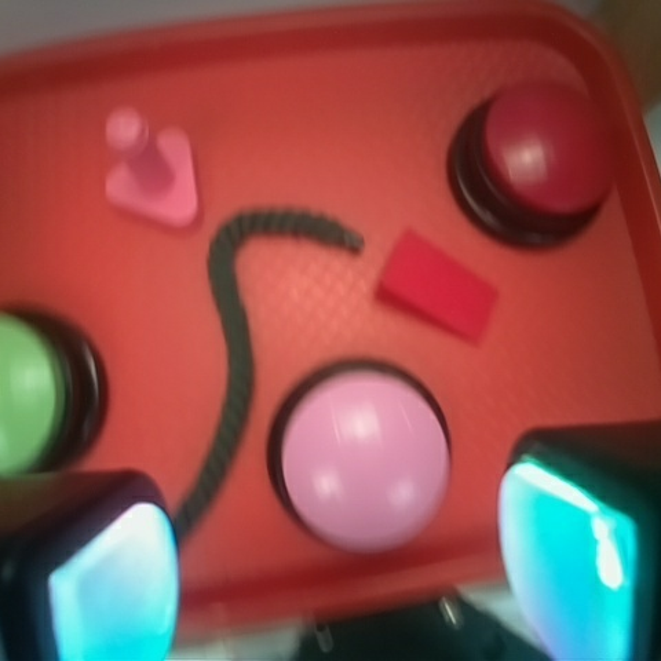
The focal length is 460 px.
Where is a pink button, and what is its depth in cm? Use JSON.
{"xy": [365, 450], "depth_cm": 18.9}
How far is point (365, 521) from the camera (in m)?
0.19
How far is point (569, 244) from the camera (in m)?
0.24
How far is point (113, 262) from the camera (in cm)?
22.7
